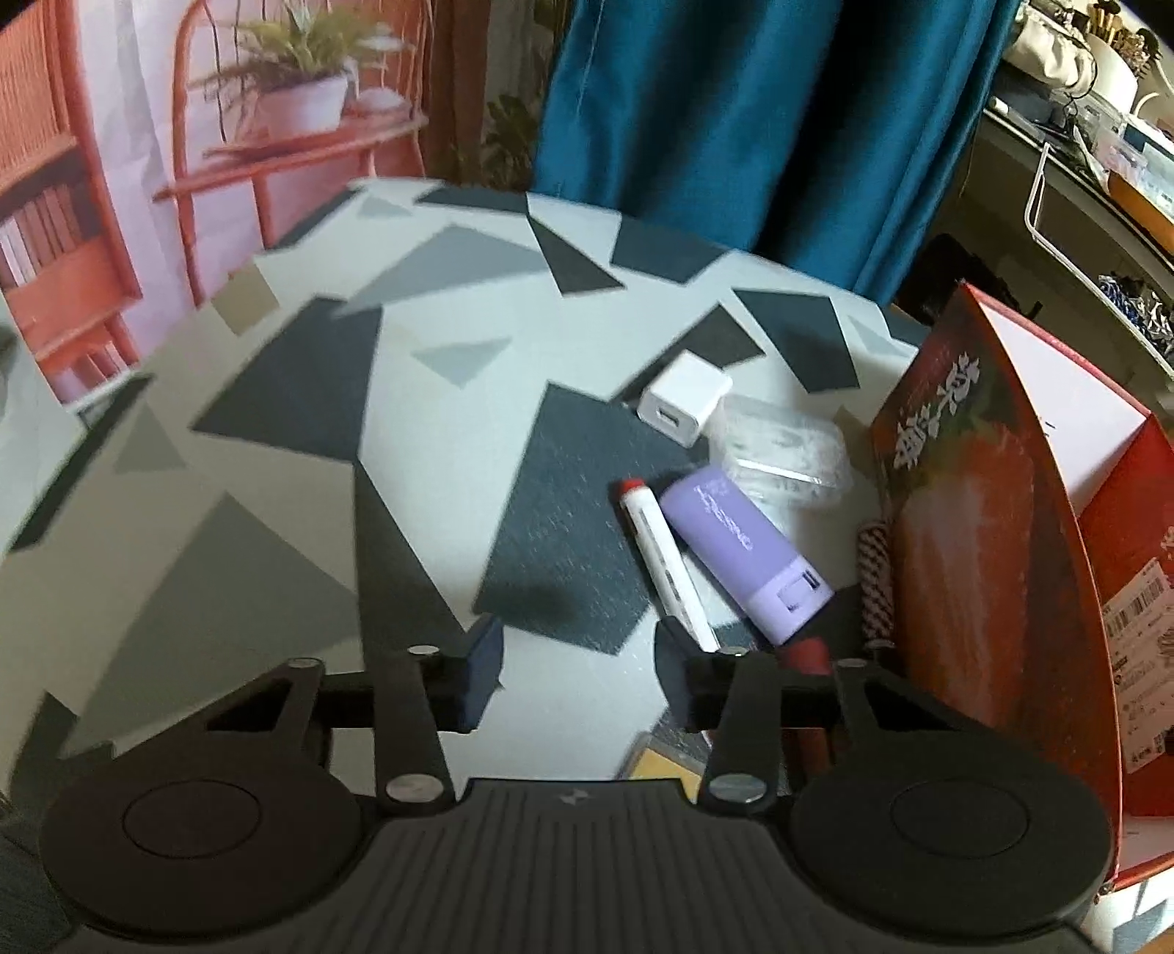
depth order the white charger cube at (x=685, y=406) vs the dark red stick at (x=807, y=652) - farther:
white charger cube
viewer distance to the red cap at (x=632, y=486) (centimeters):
27.4
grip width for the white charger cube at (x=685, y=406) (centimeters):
3.7
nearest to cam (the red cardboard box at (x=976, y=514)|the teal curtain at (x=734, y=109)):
red cardboard box
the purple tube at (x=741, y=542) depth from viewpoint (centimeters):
24.2
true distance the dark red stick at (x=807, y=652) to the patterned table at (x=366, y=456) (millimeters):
232
